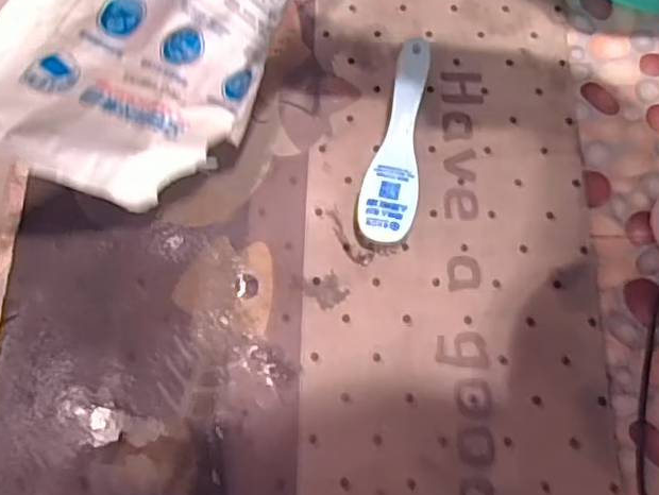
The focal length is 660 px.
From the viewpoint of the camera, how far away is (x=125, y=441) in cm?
51.8

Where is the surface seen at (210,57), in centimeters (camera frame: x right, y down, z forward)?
(-8.3, -13.3, 46.0)

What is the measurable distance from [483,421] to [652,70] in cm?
36.9

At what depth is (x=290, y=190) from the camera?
1.905 ft

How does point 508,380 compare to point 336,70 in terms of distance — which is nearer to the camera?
point 508,380

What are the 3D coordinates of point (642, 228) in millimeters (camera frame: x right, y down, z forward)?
(266, -16, 557)

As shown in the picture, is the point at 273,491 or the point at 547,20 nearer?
the point at 273,491

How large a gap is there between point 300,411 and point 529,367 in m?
0.18

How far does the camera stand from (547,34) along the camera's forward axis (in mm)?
629

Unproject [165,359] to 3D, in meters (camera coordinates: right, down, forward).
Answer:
(-0.132, 0.090, 0.538)

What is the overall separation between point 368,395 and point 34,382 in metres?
0.26

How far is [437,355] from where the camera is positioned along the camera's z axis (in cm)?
52.7

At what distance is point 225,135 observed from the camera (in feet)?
1.68

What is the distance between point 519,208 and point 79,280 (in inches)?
14.86

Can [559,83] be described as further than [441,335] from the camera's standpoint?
Yes

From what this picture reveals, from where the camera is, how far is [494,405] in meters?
0.52

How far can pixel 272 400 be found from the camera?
20.62 inches

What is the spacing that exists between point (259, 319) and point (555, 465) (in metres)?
0.25

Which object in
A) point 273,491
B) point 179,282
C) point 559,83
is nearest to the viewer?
point 273,491

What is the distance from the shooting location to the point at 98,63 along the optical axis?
1.325 feet

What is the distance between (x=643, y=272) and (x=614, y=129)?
13.5 centimetres

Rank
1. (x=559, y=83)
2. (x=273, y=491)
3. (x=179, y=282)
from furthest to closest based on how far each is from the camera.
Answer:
(x=559, y=83) → (x=179, y=282) → (x=273, y=491)

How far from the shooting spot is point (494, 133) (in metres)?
0.59
